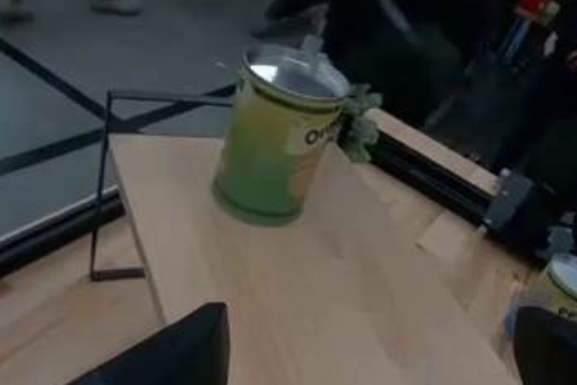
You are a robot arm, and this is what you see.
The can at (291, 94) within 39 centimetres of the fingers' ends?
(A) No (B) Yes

B

